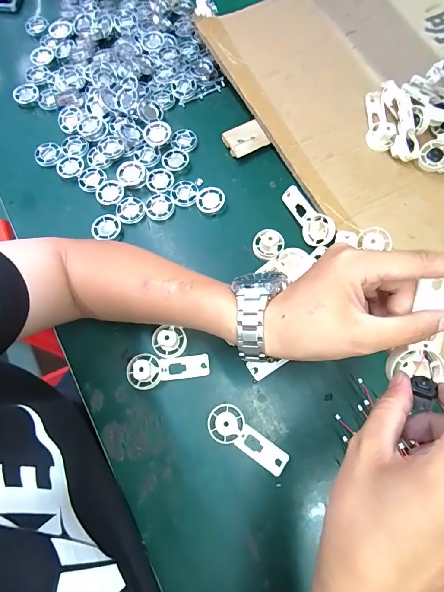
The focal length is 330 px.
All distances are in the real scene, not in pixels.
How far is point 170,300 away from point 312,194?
271 millimetres

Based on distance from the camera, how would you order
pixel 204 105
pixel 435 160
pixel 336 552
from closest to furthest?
pixel 336 552 → pixel 435 160 → pixel 204 105

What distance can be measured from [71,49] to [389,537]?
2.431ft

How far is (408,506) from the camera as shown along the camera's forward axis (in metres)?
0.169

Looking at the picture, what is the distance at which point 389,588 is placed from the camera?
0.170 m

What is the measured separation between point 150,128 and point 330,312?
41.0cm

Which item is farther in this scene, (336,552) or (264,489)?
(264,489)

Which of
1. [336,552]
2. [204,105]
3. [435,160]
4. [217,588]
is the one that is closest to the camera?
[336,552]

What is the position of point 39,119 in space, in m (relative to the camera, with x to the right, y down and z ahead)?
(-0.291, -0.281, 0.529)

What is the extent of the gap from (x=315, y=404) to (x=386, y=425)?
0.167 m

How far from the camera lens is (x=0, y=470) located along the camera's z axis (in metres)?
0.213

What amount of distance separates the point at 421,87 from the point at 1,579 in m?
0.686

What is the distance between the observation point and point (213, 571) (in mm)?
329

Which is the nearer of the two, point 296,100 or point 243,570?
point 243,570

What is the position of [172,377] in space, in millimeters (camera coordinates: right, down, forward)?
(-58, 96, 388)

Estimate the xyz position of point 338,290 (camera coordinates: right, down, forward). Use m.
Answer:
(0.079, -0.004, 0.225)

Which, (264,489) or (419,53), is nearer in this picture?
(264,489)

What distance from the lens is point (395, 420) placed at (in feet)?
0.712

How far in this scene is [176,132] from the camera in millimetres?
492

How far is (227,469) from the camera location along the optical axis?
35.4 centimetres

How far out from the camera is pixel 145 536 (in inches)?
13.34

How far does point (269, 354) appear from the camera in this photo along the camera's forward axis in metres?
0.258

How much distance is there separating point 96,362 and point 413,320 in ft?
1.110
